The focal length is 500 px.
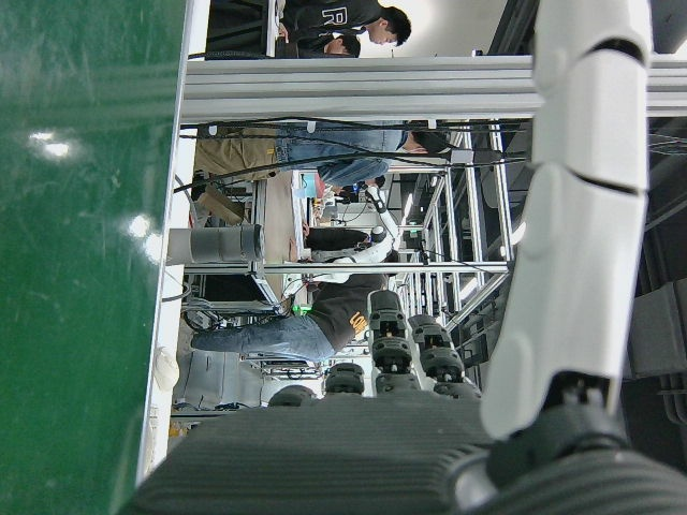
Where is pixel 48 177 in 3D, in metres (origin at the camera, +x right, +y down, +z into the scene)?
(-0.114, -0.032, 0.191)

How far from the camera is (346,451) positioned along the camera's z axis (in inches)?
3.35

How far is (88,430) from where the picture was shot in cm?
22.2

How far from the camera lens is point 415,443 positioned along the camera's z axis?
0.284ft

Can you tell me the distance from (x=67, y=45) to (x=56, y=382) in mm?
136

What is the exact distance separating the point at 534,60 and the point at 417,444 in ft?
0.229

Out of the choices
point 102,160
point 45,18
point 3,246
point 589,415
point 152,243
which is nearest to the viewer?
point 589,415

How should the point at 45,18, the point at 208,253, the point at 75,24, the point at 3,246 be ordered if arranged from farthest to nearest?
the point at 208,253, the point at 75,24, the point at 45,18, the point at 3,246

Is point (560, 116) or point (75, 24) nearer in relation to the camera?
point (560, 116)

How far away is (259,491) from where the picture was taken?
7.7 centimetres

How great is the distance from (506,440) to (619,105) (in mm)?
53

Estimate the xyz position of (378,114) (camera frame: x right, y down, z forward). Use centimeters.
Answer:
(3.6, -15.7, 53.1)

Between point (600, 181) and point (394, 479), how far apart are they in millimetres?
55

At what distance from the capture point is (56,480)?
7.71 inches

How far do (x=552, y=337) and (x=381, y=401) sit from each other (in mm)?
40

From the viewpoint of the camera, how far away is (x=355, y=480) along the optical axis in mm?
78

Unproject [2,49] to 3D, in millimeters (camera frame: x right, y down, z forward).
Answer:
(-113, -70, 163)

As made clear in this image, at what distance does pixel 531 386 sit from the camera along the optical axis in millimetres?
74

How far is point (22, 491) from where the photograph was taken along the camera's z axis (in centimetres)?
17.4

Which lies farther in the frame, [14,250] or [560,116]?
[14,250]

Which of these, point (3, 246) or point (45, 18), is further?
point (45, 18)

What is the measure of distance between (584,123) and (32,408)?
0.650 feet

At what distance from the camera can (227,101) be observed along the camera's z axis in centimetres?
52.4
